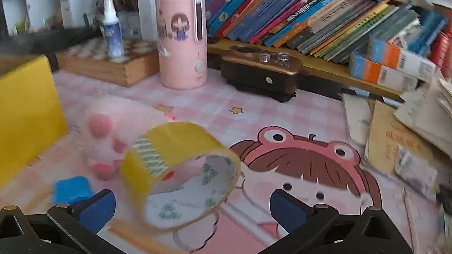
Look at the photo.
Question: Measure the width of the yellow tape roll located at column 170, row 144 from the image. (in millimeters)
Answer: 74 mm

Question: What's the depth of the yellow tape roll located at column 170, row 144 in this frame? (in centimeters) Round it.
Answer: Estimated at 16 cm.

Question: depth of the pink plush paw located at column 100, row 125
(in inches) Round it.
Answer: Around 8 in.

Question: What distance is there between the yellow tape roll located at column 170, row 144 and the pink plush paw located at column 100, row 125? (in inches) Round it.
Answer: Approximately 3 in.

